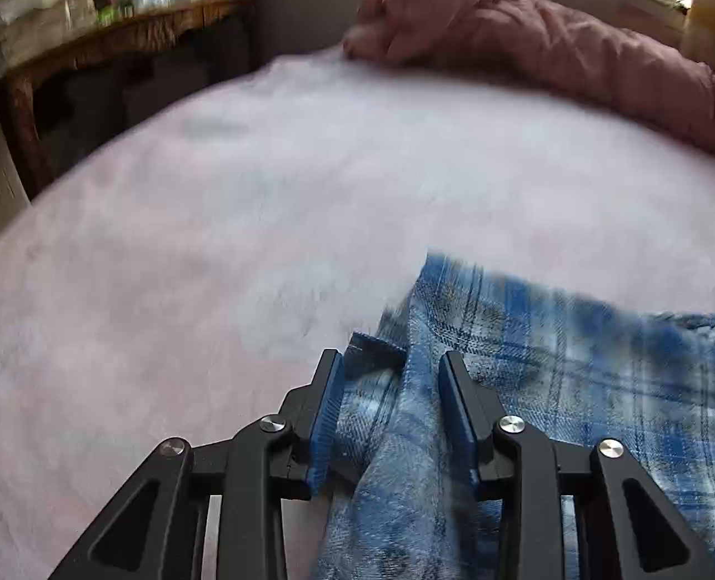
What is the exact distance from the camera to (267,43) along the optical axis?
37.92 inches

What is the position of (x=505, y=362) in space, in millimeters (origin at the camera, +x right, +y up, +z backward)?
(56, -28, -120)

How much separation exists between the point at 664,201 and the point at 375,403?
37.4 centimetres

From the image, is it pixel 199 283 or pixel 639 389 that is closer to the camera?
pixel 639 389

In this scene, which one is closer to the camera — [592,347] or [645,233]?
[592,347]

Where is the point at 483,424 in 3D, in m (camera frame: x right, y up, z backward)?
(0.030, -0.033, -0.075)

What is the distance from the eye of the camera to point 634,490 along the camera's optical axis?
4.5 cm

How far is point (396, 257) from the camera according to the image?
7.51 inches

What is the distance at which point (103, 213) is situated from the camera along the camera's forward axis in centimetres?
23.7

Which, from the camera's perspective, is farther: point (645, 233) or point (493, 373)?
point (645, 233)

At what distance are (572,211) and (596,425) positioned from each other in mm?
186

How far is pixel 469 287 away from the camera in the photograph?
0.135m

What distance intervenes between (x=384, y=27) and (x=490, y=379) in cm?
68.2

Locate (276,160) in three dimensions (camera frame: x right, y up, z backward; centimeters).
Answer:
(-7.2, 11.1, -27.6)

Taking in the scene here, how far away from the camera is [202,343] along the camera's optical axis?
15.2 centimetres

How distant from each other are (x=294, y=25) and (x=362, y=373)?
122.9 cm

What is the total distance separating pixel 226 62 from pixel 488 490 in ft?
4.509

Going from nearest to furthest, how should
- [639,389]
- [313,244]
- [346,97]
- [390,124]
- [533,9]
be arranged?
[639,389] → [313,244] → [390,124] → [346,97] → [533,9]

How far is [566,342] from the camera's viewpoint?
0.414 feet

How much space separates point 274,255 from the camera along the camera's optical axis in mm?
193

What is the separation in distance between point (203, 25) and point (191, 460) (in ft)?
3.684

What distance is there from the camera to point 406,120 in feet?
1.109

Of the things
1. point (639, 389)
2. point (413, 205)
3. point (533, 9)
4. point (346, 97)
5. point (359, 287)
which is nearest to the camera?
point (639, 389)
